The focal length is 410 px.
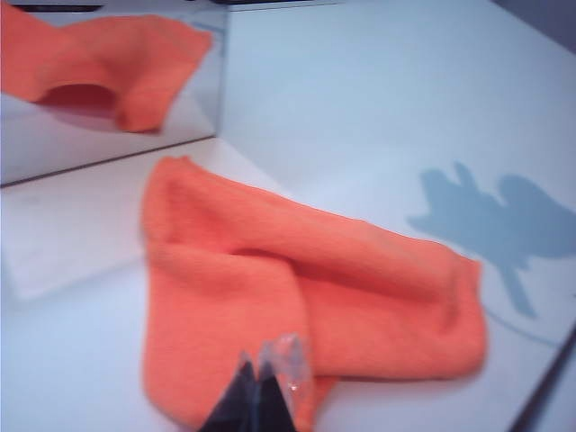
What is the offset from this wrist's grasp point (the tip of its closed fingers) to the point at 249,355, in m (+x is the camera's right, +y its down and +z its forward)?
(-0.018, 0.045, 0.149)

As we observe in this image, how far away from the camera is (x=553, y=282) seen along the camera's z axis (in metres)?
0.405

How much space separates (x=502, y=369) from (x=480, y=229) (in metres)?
0.150

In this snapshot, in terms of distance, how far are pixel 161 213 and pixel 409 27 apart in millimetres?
626

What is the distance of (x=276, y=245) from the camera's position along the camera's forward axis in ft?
0.935

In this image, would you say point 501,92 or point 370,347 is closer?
point 370,347

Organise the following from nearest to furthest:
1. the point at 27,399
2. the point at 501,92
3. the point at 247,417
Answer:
the point at 247,417 → the point at 27,399 → the point at 501,92

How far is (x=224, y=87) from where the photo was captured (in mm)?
451

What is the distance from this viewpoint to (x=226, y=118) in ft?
1.376

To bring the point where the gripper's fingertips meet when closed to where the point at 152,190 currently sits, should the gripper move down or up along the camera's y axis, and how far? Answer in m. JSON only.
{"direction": "up", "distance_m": 0.056}

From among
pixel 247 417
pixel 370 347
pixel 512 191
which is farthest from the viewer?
pixel 512 191

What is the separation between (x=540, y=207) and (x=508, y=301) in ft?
0.560

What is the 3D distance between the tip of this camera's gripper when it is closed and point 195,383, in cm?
15.3

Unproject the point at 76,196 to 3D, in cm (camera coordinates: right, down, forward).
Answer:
(-16.5, -1.5, 31.0)

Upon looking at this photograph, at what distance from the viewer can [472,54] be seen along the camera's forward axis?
2.381ft

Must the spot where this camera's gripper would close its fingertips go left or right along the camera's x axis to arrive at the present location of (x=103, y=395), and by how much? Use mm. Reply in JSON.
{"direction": "left", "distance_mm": 100}

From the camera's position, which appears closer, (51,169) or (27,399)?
(27,399)

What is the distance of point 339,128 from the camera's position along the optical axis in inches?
18.41

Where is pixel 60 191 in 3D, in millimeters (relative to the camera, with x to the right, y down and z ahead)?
(-176, -19, 309)

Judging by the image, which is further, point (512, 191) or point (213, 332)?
point (512, 191)

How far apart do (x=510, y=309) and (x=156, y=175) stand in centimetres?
32.0

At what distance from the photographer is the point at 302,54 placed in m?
0.551

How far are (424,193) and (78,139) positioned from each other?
32.7 cm

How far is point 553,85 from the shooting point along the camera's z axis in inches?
29.58

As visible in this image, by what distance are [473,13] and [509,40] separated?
0.104 m

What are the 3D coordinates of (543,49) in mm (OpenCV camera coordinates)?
(525, -357, 869)

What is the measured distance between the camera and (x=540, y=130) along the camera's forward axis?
24.12 inches
